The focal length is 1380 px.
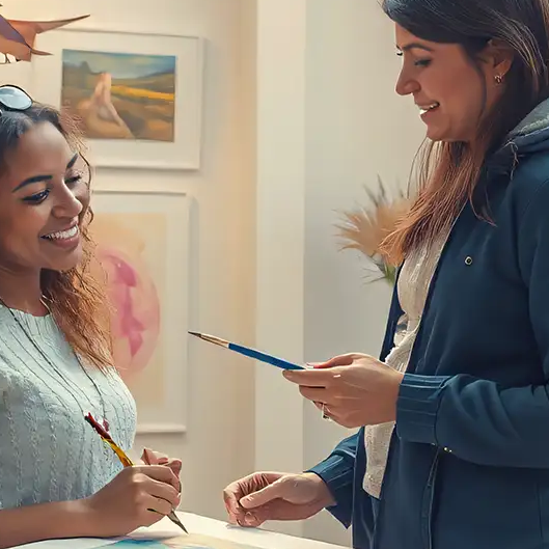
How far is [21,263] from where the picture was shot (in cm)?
195

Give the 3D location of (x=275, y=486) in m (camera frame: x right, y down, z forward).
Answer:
(0.00, 0.27, 1.74)

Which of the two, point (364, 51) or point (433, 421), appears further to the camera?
point (364, 51)

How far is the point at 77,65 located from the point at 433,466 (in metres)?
3.85

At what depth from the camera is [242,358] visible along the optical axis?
17.6 feet

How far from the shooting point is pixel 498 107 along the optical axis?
5.57 ft

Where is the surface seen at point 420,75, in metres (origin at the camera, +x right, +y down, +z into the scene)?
(0.18, -0.25, 1.71)

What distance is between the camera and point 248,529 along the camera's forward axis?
5.50ft

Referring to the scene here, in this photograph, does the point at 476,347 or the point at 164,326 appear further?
the point at 164,326

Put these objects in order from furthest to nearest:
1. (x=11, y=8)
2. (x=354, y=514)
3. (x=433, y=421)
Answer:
(x=11, y=8) → (x=354, y=514) → (x=433, y=421)

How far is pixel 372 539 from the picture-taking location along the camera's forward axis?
1.77 m

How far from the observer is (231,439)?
541 centimetres

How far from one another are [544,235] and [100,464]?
0.68m

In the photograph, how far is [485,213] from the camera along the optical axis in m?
1.63

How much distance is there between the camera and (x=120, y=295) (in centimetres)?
527

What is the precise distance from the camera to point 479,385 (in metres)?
1.53

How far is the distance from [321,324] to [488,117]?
12.2 feet

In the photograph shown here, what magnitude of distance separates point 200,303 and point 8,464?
143 inches

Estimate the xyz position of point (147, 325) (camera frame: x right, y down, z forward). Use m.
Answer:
(-0.49, 0.20, 5.29)

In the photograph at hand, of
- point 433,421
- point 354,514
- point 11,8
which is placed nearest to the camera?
point 433,421

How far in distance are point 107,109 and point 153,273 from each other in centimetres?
65

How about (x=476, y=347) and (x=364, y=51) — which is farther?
(x=364, y=51)

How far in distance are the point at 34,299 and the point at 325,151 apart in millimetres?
3555
